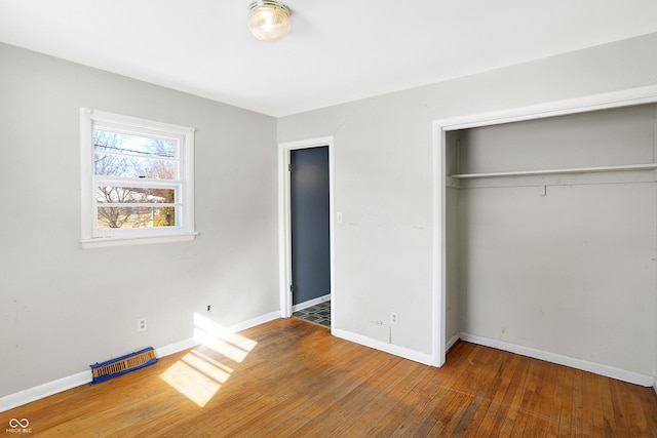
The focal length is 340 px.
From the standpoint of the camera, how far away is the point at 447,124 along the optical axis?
2.82 meters

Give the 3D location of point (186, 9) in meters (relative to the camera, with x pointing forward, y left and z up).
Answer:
(1.84, 0.77, 1.14)

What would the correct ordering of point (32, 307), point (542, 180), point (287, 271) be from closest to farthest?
point (32, 307) → point (542, 180) → point (287, 271)

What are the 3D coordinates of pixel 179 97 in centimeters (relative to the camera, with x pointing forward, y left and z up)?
(313, 138, 112)

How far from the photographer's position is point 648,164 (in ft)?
7.83

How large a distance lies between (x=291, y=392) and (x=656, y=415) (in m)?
2.39

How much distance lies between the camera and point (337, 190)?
3547 mm

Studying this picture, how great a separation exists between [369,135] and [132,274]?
7.98ft

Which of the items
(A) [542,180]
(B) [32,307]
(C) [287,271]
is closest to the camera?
(B) [32,307]

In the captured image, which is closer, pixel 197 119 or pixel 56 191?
pixel 56 191

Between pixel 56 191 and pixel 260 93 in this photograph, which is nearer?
pixel 56 191

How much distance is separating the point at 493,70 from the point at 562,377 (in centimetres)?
246

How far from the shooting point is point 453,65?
2.56 meters

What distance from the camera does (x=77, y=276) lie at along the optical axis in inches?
100

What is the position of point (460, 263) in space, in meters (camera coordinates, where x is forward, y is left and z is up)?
(3.44, -1.34, -0.45)

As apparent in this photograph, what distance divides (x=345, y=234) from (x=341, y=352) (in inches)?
44.8

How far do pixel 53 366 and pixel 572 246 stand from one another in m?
4.13

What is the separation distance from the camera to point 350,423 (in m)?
2.15

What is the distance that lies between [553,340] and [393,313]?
4.47ft

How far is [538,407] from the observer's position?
2283 millimetres

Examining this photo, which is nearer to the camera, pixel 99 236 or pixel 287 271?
pixel 99 236

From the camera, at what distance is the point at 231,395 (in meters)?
2.44

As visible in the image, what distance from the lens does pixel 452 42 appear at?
222 centimetres
